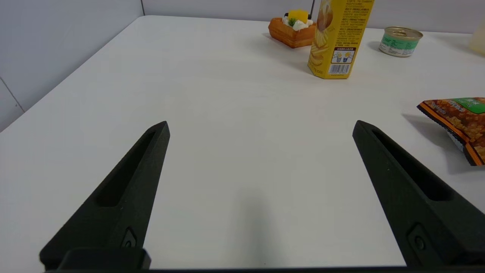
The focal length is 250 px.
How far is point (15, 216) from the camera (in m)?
0.187
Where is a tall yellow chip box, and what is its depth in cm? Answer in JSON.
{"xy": [337, 38], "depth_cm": 34.0}
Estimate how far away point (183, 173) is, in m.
0.227
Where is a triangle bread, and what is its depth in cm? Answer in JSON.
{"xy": [290, 32], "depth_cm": 45.5}
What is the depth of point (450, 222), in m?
0.067
